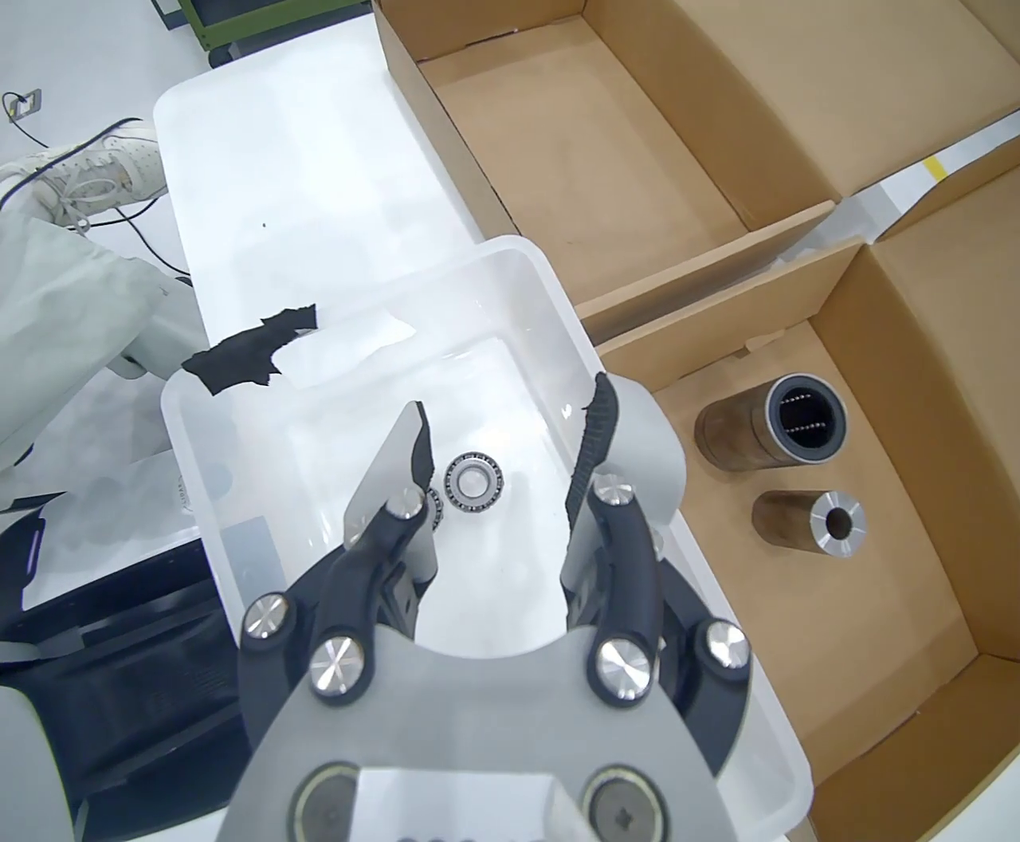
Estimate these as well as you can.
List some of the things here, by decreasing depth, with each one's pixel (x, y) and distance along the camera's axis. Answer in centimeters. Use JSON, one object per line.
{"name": "white sneaker", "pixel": [124, 167], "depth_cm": 42.7}
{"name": "brown cardboard box", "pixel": [660, 155], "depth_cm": 31.3}
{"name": "white plastic bin", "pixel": [501, 364], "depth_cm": 27.2}
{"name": "metal roller bearing", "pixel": [474, 481], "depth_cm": 25.3}
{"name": "steel cylinder", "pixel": [798, 419], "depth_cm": 21.7}
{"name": "steel cylinder", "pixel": [833, 523], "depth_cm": 21.1}
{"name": "black tape piece", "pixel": [246, 356], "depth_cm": 17.8}

